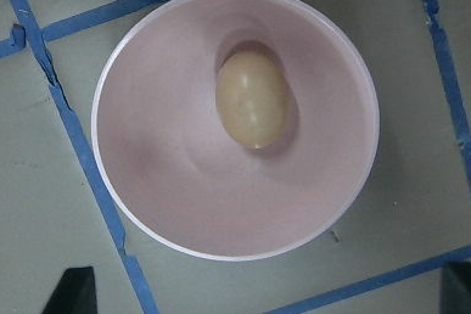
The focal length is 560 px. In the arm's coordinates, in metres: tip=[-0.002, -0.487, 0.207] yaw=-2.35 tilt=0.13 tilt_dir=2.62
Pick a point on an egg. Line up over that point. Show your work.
Egg: pixel (253, 90)
Where the gripper would land: (231, 110)
Gap right in the image: about 0.013 m
Gap up in the image: about 0.011 m
Image right, in the arm's axes = (cos(yaw), sin(yaw)) = (cos(-2.35), sin(-2.35)) = (-0.703, -0.711)
Image up, in the arm's axes = (-sin(yaw), cos(yaw)) = (0.711, -0.703)
Move = gap right * image right + gap up * image up = 0.013 * (-0.703, -0.711) + 0.011 * (0.711, -0.703) = (-0.001, -0.017) m
Goal = tip + move = (-0.002, -0.487) + (-0.001, -0.017) = (-0.003, -0.504) m
Distance to move = sqrt((-0.001)^2 + (-0.017)^2) = 0.017 m
Lined up before the move (within 0.02 m)? 0.017 < 0.02, so yes
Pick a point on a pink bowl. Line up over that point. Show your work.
Pink bowl: pixel (218, 200)
Where the gripper would land: (231, 110)
Gap right in the image: about -0.008 m
Gap up in the image: about -0.059 m
Image right, in the arm's axes = (cos(yaw), sin(yaw)) = (cos(-2.35), sin(-2.35)) = (-0.703, -0.711)
Image up, in the arm's axes = (-sin(yaw), cos(yaw)) = (0.711, -0.703)
Move = gap right * image right + gap up * image up = -0.008 * (-0.703, -0.711) + (-0.059) * (0.711, -0.703) = (-0.036, 0.047) m
Goal = tip + move = (-0.002, -0.487) + (-0.036, 0.047) = (-0.038, -0.440) m
Distance to move = sqrt((-0.036)^2 + 0.047^2) = 0.059 m
Lined up before the move (within 0.02 m)? 0.059 >= 0.02, so no
